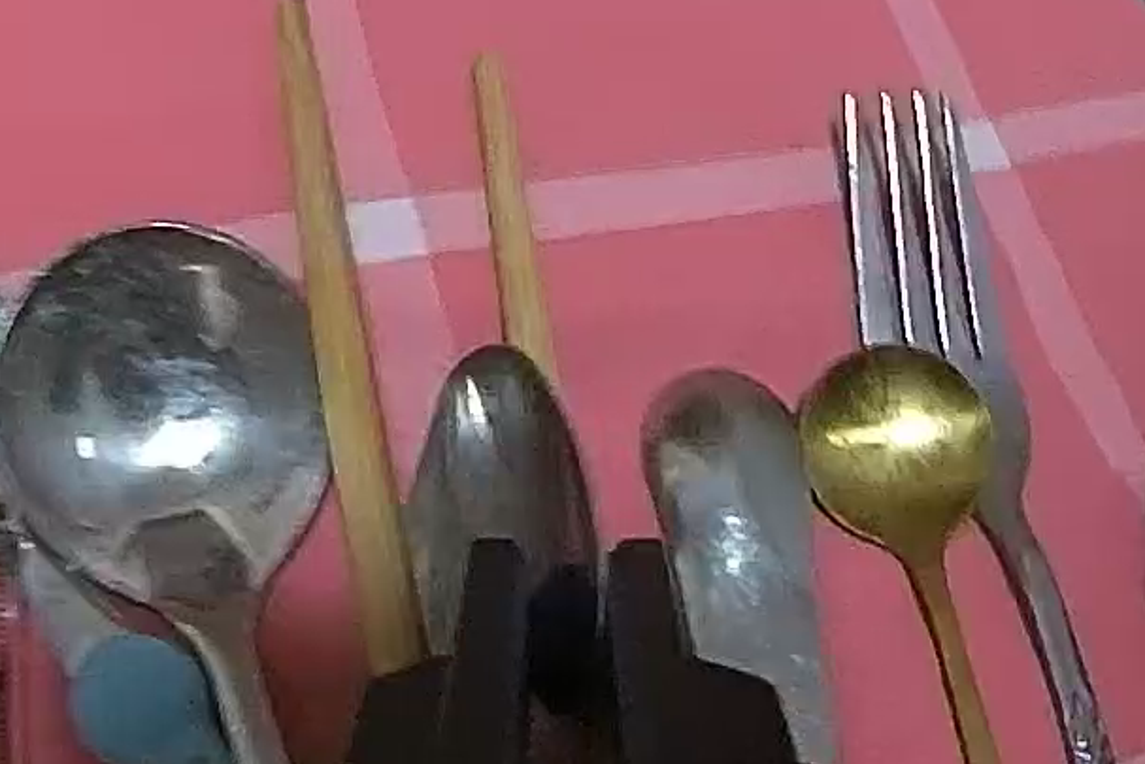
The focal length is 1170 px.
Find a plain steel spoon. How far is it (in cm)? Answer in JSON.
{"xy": [510, 466], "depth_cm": 13.3}
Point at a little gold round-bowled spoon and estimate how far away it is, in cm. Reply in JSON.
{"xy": [893, 438], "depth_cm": 15.1}
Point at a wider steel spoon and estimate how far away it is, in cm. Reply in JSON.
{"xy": [157, 400], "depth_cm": 12.8}
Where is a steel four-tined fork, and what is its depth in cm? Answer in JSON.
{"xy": [912, 212], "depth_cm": 17.7}
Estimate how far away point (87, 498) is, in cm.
12.4
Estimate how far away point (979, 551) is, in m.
0.150
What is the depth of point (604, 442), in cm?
14.9
